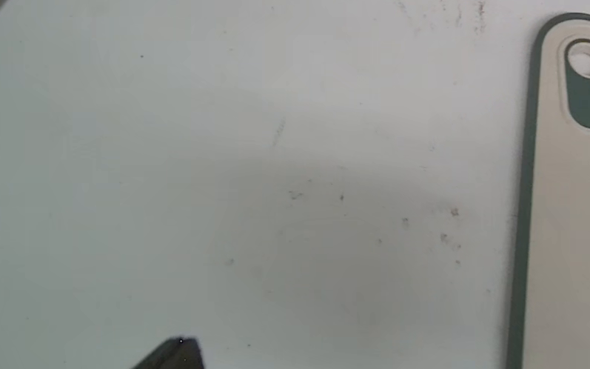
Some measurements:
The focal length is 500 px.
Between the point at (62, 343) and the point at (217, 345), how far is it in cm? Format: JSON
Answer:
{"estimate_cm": 6.6}
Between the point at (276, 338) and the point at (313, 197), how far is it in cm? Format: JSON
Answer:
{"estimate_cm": 6.5}
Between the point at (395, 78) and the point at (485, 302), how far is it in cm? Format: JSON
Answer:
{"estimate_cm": 13.3}
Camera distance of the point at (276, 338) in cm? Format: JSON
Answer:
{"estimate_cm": 26.0}
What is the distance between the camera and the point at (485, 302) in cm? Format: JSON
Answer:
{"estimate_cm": 24.8}
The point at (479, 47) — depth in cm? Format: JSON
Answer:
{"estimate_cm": 30.3}
